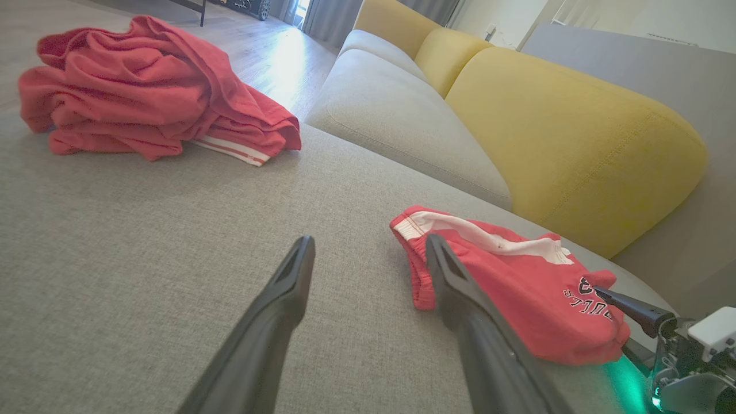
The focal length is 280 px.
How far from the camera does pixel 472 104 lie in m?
1.235

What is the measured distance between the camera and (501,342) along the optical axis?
0.208 feet

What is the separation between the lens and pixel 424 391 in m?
0.184

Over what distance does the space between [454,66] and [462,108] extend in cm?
44.6

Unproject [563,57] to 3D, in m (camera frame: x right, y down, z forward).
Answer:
(0.911, -0.757, 1.266)

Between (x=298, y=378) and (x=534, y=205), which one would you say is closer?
(x=298, y=378)

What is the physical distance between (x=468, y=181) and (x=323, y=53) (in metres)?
2.639

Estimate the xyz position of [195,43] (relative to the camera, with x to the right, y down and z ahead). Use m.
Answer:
(-0.134, -0.137, 0.213)

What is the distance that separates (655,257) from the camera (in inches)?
27.08

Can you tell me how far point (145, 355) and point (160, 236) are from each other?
7.8cm

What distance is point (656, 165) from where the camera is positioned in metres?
0.589

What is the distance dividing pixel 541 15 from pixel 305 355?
2.095m

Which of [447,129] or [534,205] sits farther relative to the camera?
[447,129]

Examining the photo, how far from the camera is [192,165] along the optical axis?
243 mm

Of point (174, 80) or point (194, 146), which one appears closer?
point (174, 80)

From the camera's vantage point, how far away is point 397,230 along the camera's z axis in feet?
0.798

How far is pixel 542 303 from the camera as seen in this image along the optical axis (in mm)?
214

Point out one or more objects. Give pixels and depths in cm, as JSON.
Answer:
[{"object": "garment", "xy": [516, 287], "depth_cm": 21.2}]
